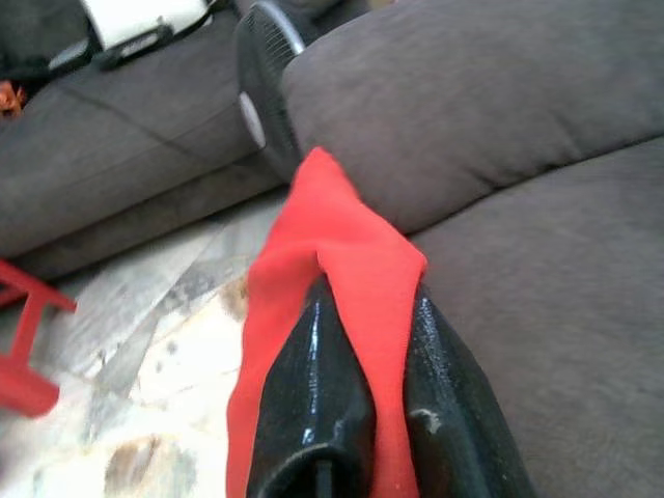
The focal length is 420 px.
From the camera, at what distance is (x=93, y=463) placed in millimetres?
836

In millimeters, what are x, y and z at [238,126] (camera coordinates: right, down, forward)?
(-207, -257, 933)

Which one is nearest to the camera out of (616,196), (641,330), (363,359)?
(363,359)

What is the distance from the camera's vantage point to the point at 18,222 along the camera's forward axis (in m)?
0.942

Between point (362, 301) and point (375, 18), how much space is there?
0.444 meters

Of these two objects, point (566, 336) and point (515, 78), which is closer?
point (566, 336)

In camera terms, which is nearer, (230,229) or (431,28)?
(431,28)

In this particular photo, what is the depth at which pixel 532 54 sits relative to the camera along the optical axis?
0.388m

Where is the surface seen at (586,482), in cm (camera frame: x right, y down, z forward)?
(15.0, 14.2, 24.7)

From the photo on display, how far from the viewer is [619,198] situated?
35.8 cm

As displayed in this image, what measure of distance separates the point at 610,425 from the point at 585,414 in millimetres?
13

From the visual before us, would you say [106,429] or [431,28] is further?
[106,429]

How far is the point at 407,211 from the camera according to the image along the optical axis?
1.287ft

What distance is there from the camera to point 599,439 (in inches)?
9.94

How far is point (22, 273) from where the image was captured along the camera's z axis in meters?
1.024

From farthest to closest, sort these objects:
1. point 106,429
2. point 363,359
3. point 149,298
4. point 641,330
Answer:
1. point 149,298
2. point 106,429
3. point 641,330
4. point 363,359

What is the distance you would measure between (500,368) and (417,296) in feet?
0.882

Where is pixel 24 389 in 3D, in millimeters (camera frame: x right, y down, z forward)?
(-660, 316, 902)

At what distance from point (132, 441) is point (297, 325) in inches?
37.43

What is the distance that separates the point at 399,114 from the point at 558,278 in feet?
0.627

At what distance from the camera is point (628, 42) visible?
396 millimetres

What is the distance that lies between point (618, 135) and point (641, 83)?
0.161 feet

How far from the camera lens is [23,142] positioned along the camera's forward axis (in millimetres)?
916
